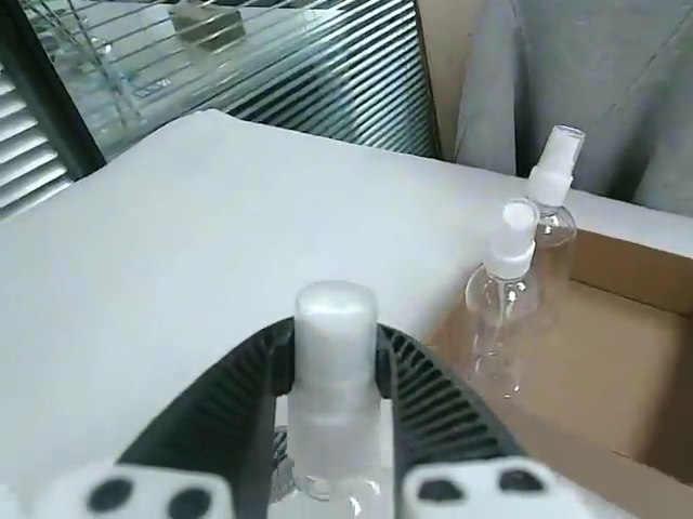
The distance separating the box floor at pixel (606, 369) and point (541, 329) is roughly 48 mm.
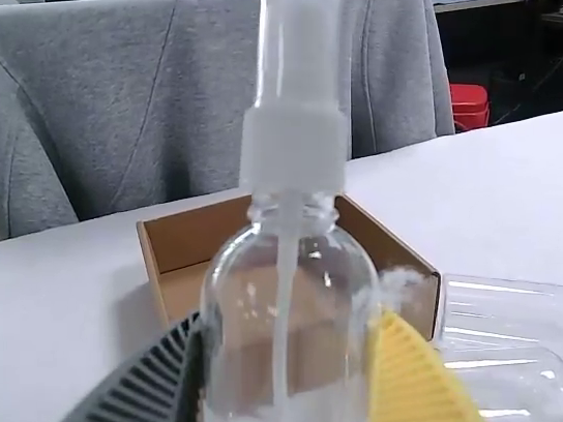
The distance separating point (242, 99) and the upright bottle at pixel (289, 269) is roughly 380 mm.
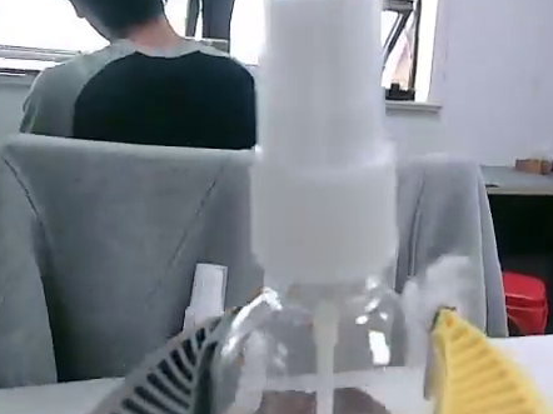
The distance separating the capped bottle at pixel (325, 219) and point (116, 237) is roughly 394 mm.
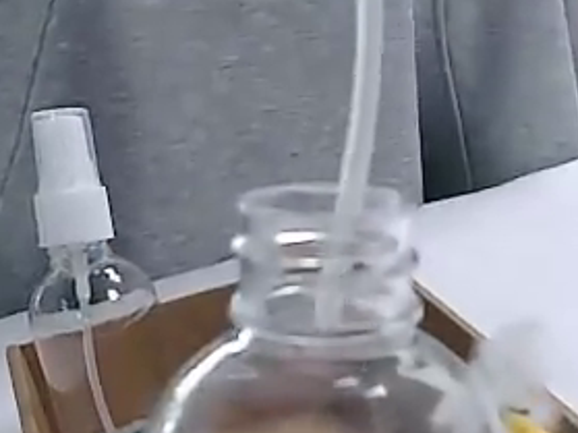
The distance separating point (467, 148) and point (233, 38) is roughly 177 mm.
